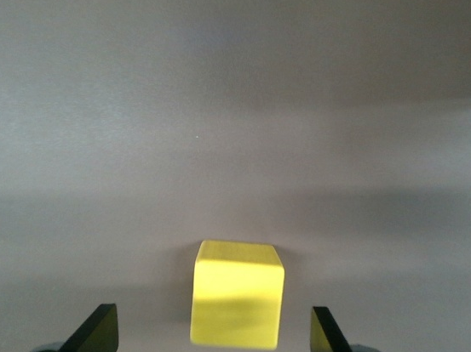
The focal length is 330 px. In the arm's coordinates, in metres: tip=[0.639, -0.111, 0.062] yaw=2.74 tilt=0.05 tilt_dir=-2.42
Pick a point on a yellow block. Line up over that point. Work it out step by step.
Yellow block: pixel (237, 293)
Going straight down, the gripper lands at: (218, 300)
Gap right in the picture ≈ 0.011 m
Gap up in the picture ≈ 0.003 m
Picture right, in the arm's axes = (cos(yaw), sin(yaw)) = (cos(2.74), sin(2.74)) = (-0.920, 0.391)
Picture up, in the arm's axes = (-sin(yaw), cos(yaw)) = (-0.391, -0.920)
Move = gap right × picture right + gap up × picture up = 0.011 × (-0.920, 0.391) + 0.003 × (-0.391, -0.920) = (-0.011, 0.002) m
New position = tip + move = (0.639, -0.111) + (-0.011, 0.002) = (0.628, -0.109) m
Distance to move = √((-0.011)² + 0.002²) = 0.011 m
Lined up before the move (within 0.02 m)? 0.011 < 0.02, so yes
